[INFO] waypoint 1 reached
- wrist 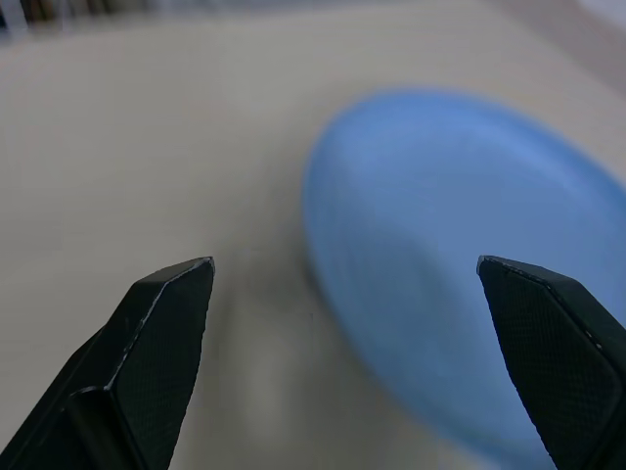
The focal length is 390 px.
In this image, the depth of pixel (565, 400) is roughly 6.7 cm.
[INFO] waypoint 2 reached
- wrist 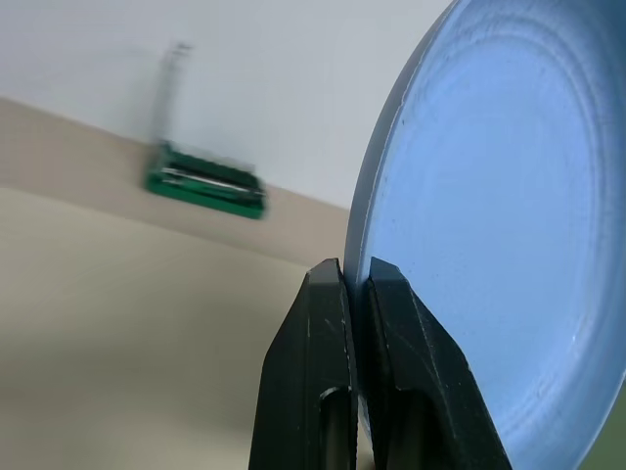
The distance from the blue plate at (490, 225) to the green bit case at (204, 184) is 41.6 cm.
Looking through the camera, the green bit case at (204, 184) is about 49.7 cm away.
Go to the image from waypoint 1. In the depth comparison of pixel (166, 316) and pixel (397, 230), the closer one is pixel (166, 316).
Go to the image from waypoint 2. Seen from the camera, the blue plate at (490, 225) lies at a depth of 14.1 cm.
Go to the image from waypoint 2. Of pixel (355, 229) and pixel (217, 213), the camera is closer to pixel (355, 229).
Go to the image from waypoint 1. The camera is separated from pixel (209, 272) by 10.2 cm.
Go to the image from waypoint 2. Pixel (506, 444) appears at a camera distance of 16.0 cm.
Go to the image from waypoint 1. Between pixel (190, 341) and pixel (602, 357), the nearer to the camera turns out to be pixel (602, 357).
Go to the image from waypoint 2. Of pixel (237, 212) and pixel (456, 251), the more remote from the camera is pixel (237, 212).
